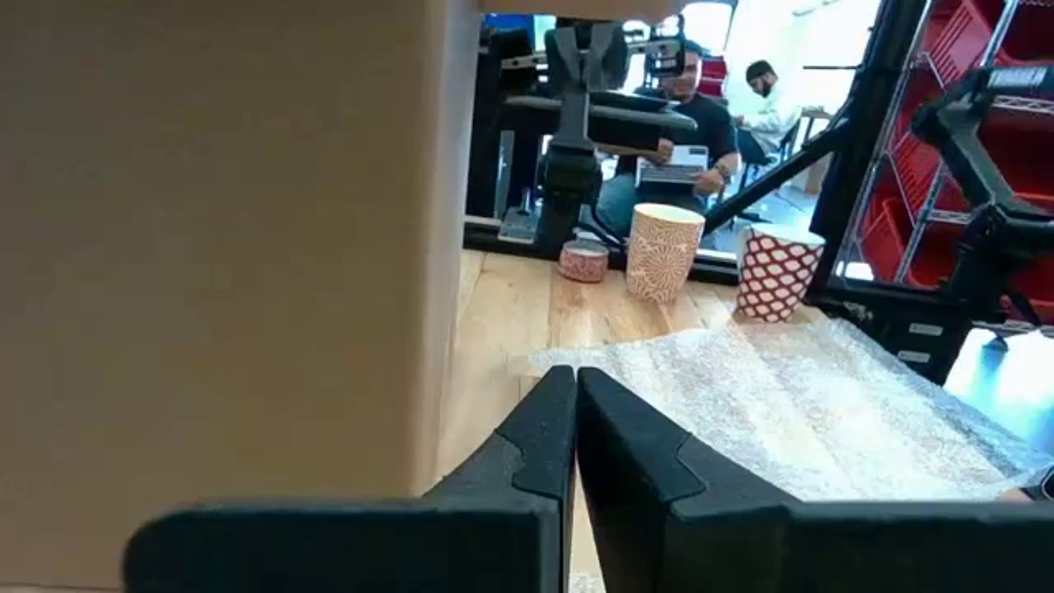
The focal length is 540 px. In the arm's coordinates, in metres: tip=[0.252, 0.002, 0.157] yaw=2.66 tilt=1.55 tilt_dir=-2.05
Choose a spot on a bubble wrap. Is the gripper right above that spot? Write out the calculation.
Bubble wrap: pixel (792, 394)
Going straight down, the gripper lands: below the picture
Offset right in the picture ≈ 0.243 m
Offset up in the picture ≈ 0.320 m
Picture right, in the arm's axes = (cos(yaw), sin(yaw)) = (cos(2.66), sin(2.66)) = (-0.886, 0.463)
Picture up, in the arm's axes = (-sin(yaw), cos(yaw)) = (-0.463, -0.886)
Move = offset right · picture right + offset up · picture up = 0.243 · (-0.886, 0.463) + 0.320 · (-0.463, -0.886) = (-0.363, -0.171) m
New position = tip + move = (0.252, 0.002) + (-0.363, -0.171) = (-0.111, -0.169) m
Distance to move = √((-0.363)² + (-0.171)²) = 0.401 m
Lined up (within 0.02 m)? 0.401 ≥ 0.02, so no
